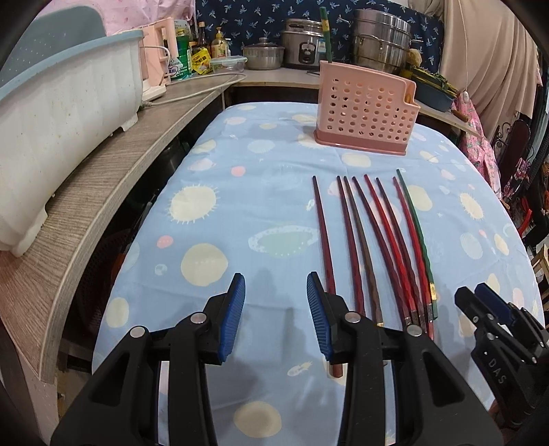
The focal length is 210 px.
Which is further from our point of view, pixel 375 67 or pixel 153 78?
pixel 375 67

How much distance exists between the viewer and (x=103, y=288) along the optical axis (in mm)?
354

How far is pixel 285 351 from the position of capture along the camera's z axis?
0.146 m

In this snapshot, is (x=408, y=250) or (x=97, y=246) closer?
(x=408, y=250)

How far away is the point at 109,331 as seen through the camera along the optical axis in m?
0.139

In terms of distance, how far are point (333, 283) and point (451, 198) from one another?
279 millimetres

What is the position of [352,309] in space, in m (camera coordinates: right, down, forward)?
(0.068, 0.078, 0.167)

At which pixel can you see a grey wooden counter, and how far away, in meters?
(103, 192), 0.173 meters

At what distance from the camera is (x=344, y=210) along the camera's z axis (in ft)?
0.792

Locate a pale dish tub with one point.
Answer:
[58, 113]

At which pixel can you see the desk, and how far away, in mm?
(240, 206), 248 mm

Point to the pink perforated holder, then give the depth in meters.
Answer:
[365,113], 0.293 meters

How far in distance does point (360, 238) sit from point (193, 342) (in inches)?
7.73

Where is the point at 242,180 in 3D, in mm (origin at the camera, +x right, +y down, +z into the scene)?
(-44, -57, 278)

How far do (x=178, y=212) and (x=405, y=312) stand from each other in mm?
272

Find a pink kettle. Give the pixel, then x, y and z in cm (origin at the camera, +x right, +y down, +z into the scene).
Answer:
[156, 62], at (-36.1, -48.8, 42.5)

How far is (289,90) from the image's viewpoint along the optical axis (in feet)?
1.982

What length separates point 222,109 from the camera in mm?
623

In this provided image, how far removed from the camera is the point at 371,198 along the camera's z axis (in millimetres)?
259

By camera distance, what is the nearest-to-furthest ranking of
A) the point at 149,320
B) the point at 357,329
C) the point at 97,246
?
1. the point at 357,329
2. the point at 149,320
3. the point at 97,246

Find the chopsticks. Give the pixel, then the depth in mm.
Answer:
[382,240], 211 mm

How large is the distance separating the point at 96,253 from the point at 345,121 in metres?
0.634

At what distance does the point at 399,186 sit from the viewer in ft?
0.907
